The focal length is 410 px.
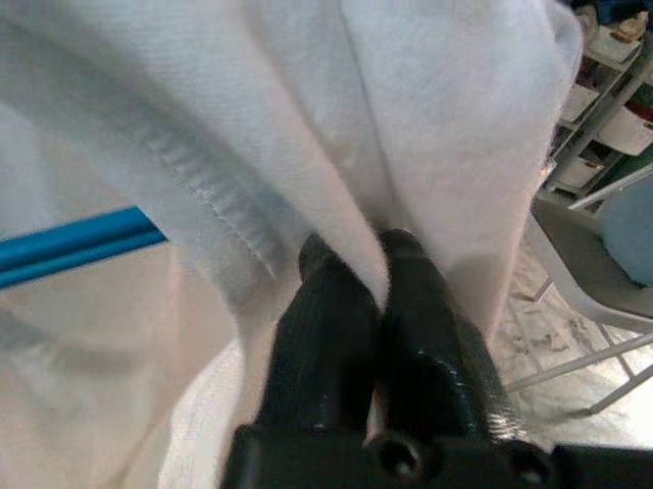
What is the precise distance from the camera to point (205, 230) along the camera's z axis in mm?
77

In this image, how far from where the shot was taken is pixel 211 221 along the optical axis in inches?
3.01

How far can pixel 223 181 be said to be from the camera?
7.4 cm

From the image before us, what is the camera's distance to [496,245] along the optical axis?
0.088 m

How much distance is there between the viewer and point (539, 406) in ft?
3.492

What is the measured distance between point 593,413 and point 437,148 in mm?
1348

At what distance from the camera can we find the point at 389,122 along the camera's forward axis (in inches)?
3.02

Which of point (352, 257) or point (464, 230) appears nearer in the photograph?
point (352, 257)

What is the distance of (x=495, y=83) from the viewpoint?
74 mm

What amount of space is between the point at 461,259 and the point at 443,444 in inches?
1.55

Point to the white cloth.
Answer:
(305, 131)

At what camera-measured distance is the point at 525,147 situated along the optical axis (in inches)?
3.17

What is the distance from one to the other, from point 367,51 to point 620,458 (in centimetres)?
7.4

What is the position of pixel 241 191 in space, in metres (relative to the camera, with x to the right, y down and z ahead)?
(-0.015, -0.009, 0.076)

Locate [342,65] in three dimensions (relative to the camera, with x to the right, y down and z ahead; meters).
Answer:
(0.003, -0.031, 0.074)
